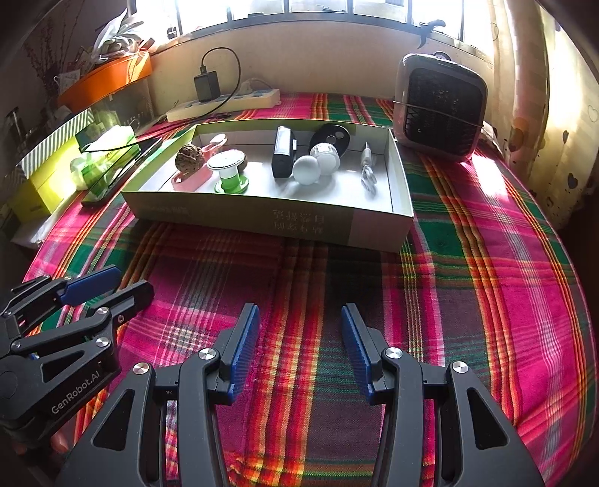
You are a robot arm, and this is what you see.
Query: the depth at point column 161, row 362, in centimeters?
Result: 10.9
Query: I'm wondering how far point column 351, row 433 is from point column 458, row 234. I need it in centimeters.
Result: 17.0
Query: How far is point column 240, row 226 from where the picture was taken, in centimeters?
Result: 16.4
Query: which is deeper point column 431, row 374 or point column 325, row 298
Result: point column 325, row 298
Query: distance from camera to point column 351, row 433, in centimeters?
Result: 8.5
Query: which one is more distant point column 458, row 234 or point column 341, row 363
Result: point column 458, row 234
